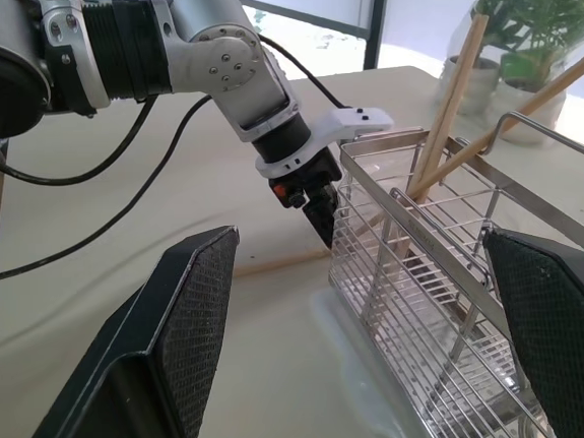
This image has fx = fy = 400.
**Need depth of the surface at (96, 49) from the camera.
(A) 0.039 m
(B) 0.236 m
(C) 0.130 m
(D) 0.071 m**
B

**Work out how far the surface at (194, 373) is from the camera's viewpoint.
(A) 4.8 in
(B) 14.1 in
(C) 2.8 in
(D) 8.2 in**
C

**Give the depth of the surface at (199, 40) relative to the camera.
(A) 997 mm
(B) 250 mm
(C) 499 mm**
B

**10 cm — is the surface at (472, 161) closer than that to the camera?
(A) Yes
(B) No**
B

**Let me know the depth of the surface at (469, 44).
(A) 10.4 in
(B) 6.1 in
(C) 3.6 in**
A

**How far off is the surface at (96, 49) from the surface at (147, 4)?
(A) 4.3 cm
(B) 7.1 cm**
A

